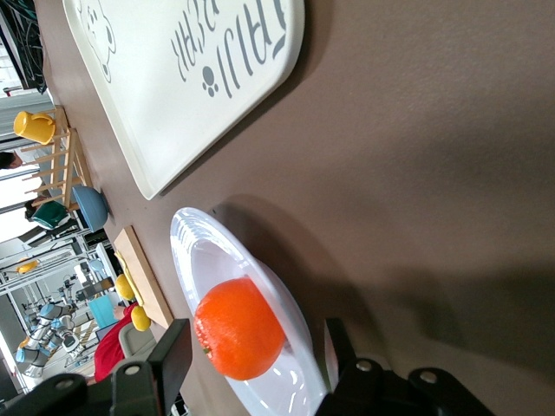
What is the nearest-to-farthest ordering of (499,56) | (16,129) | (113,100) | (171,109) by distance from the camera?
(499,56), (171,109), (113,100), (16,129)

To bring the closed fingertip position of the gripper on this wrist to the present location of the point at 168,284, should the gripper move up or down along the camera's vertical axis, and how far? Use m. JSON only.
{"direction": "down", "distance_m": 0.078}

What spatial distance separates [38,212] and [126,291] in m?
0.344

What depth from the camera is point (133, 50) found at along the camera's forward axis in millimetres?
308

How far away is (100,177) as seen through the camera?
827 millimetres

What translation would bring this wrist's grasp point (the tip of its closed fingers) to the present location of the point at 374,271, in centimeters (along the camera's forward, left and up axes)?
(0.2, -5.8, 2.9)

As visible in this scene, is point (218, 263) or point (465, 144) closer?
point (465, 144)

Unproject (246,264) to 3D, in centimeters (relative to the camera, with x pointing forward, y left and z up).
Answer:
(19.8, 1.9, -3.3)

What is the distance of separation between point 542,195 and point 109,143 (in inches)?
24.32

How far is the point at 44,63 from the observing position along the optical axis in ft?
2.919

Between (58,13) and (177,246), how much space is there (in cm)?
48.5

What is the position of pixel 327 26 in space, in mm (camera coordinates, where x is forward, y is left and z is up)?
(135, -19, 74)

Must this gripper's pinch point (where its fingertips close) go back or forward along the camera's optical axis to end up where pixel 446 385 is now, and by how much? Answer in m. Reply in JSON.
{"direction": "back", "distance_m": 0.065}

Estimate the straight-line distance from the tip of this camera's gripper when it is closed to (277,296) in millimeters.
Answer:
27

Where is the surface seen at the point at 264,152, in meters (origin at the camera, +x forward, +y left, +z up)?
(0.204, 0.009, 0.035)

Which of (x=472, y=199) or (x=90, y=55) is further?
(x=90, y=55)

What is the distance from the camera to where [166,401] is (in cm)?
12.1

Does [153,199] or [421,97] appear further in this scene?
[153,199]

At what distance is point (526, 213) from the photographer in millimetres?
102

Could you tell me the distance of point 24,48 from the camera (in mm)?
864

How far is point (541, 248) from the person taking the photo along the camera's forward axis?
0.102 m

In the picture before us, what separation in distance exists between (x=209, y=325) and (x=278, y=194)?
0.101 m

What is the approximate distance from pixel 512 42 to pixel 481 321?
0.319 ft

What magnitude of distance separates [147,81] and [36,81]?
0.928 metres

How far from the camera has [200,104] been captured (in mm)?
241

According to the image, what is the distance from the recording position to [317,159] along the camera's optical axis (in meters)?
0.169

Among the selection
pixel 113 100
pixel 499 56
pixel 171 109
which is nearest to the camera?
pixel 499 56
